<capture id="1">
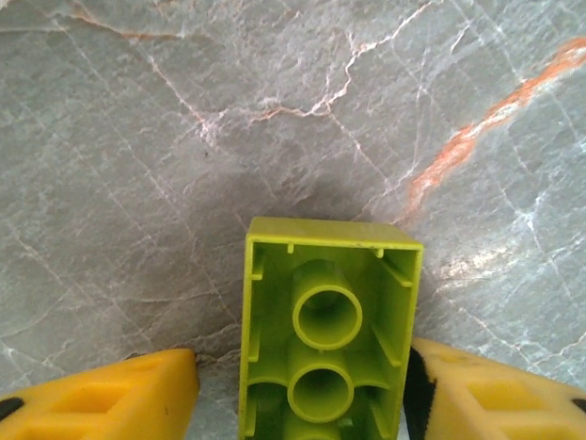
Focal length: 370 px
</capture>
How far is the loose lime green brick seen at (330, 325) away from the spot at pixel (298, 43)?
6.0cm.
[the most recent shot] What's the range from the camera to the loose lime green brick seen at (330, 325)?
7.6cm.
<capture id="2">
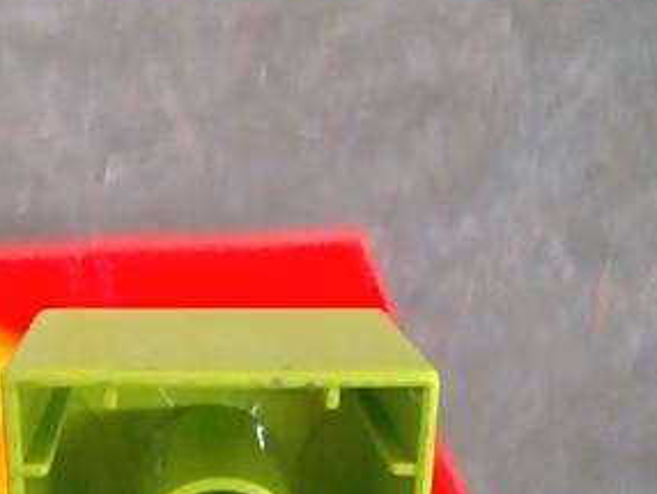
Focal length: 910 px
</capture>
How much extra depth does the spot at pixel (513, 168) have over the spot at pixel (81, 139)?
10.6cm.
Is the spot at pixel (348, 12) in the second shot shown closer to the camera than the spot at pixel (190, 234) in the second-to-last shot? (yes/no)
No.
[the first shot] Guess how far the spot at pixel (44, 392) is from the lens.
6.8cm.
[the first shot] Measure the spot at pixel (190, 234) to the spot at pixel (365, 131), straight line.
4.7cm.
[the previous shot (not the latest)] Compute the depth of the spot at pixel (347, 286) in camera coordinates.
7.1cm.
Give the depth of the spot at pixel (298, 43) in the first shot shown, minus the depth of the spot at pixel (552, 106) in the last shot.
-54.2cm.
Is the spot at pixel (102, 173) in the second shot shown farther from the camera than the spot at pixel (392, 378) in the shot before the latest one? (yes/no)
Yes.
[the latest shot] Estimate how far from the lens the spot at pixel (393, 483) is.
7.5cm.
